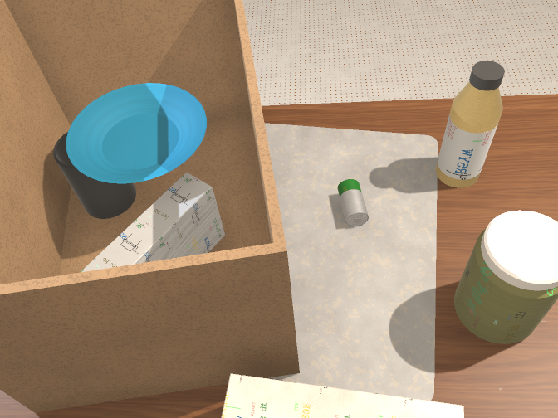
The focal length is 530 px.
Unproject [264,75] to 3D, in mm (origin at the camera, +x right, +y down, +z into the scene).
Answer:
(-63, -575, 2255)

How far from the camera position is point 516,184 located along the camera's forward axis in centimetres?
62.9

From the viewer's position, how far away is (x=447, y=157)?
0.605 metres

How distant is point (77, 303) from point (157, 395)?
194mm

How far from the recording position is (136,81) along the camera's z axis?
66.3cm

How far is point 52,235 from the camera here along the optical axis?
589 mm

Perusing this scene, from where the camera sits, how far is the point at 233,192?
0.646 meters

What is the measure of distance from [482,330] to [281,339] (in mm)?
199

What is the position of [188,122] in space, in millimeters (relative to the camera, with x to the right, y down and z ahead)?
(-100, -96, 578)

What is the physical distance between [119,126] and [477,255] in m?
0.397

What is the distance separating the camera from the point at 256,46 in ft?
7.803

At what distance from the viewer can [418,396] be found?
0.490 metres

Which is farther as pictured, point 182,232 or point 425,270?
point 425,270

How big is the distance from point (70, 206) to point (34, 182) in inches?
3.65

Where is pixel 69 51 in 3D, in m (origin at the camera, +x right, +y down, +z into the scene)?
(-0.248, -0.187, 0.614)

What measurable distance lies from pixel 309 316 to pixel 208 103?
1.073ft

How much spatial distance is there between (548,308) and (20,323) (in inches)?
16.63

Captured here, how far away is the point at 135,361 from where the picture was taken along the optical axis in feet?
1.433

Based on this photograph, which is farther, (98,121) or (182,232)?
(98,121)

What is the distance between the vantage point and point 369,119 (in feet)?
2.332
